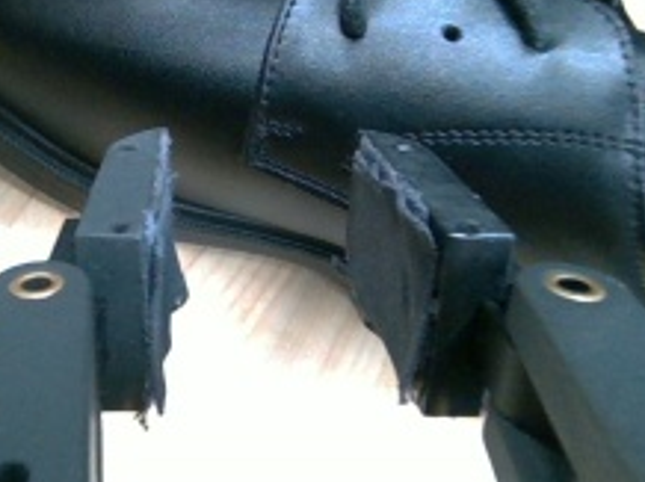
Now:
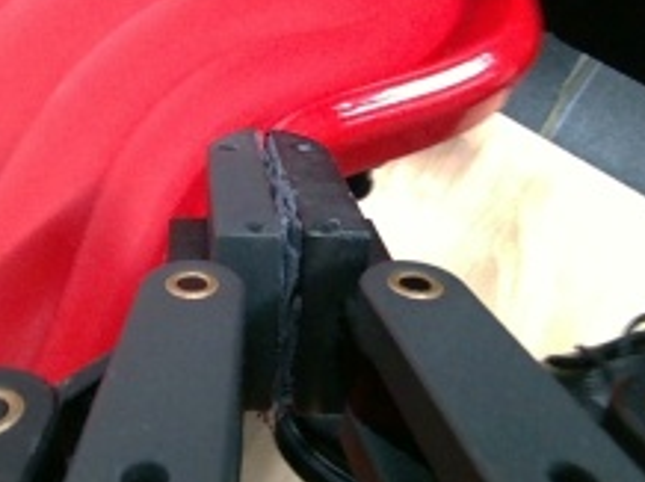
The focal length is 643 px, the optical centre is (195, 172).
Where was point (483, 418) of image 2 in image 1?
on the gripper
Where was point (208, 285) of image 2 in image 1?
on the gripper
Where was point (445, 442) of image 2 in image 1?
on the gripper
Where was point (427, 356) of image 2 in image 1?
on the gripper
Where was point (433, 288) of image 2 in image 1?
on the gripper
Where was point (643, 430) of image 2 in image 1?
on the gripper
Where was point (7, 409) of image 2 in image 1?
on the gripper
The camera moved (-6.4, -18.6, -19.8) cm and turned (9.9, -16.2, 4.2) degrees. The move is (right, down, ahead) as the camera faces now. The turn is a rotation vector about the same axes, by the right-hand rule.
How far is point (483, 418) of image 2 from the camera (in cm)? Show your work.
Same point in image 1: it moves with the camera, so can't triangulate
Depth ≈ 5.5 cm
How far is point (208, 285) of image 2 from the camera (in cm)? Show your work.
Same point in image 1: it moves with the camera, so can't triangulate
Depth ≈ 7.7 cm
